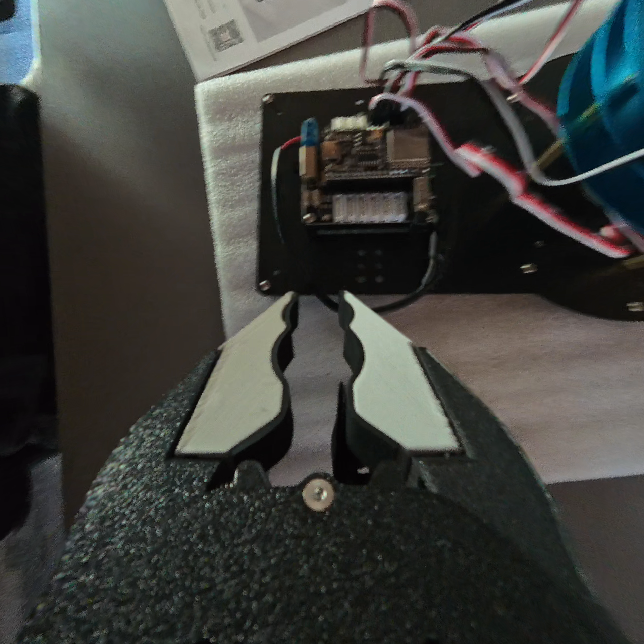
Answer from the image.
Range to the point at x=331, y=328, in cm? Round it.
16
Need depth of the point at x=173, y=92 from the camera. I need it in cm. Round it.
19
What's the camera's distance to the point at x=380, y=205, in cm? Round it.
14
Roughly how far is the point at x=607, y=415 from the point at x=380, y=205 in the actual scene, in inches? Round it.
7
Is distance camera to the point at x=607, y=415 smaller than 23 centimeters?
Yes
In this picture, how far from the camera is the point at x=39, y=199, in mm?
201
